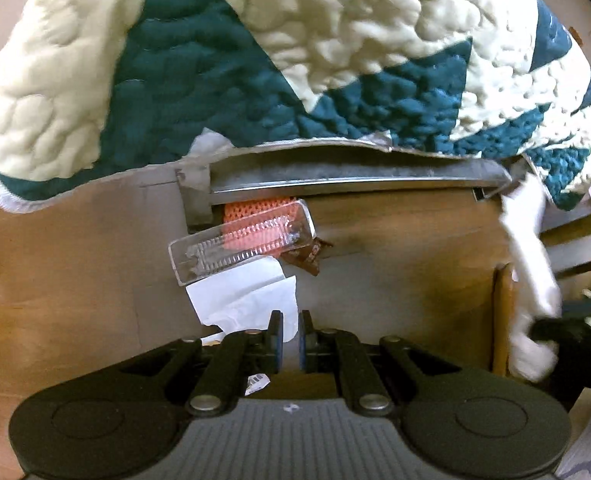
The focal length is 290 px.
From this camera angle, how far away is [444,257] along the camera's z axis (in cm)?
47.5

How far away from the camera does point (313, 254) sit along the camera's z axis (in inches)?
15.12

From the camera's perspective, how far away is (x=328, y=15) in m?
0.105

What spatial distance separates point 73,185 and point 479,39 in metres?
0.247

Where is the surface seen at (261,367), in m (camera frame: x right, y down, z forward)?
(-0.012, 0.043, 0.091)

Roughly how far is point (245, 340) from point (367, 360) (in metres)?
0.041

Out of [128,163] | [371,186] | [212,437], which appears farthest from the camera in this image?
[371,186]

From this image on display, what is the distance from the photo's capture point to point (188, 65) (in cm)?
11.1

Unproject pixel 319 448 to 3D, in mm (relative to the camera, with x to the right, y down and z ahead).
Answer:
(5, 40, 45)

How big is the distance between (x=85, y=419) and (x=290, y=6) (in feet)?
0.526

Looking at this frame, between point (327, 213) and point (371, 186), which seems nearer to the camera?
point (371, 186)

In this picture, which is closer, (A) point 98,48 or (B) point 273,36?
(A) point 98,48

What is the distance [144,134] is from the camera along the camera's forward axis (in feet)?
0.446

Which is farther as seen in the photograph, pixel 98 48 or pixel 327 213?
pixel 327 213

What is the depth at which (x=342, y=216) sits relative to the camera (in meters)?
0.440

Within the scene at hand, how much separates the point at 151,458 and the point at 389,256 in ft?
1.451

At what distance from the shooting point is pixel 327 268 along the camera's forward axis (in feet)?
1.351

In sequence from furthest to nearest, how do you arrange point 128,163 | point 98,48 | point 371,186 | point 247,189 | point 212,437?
point 371,186 > point 247,189 > point 128,163 > point 98,48 > point 212,437

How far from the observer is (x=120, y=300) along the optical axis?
332 mm

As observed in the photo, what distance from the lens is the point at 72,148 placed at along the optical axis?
100 mm

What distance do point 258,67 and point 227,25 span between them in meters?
0.036

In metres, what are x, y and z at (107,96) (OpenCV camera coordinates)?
(-0.082, -0.064, 0.095)

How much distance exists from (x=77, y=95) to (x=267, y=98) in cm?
11.0
